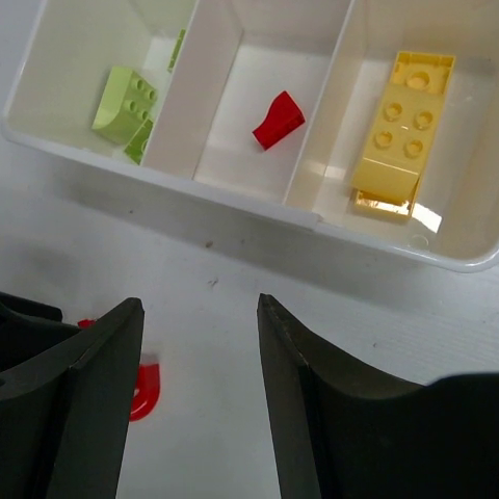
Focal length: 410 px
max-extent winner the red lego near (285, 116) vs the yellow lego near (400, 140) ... The yellow lego.
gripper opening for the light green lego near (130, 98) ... 1.3 inches.
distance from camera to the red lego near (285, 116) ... 10.0 inches.
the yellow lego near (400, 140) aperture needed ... 1.3 inches.
